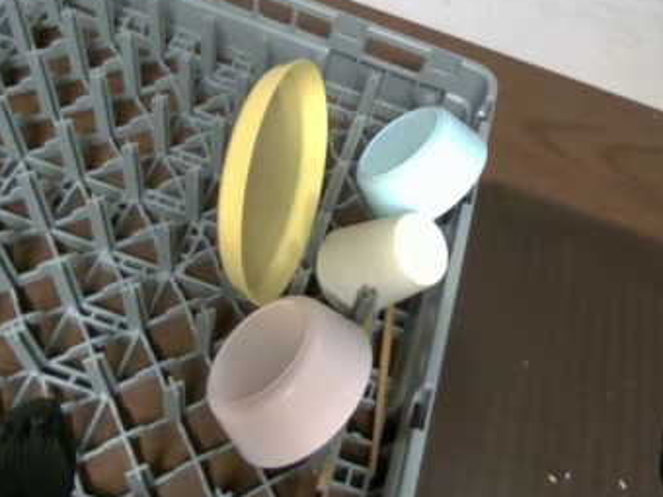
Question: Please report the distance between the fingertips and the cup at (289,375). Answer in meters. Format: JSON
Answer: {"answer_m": 0.309}

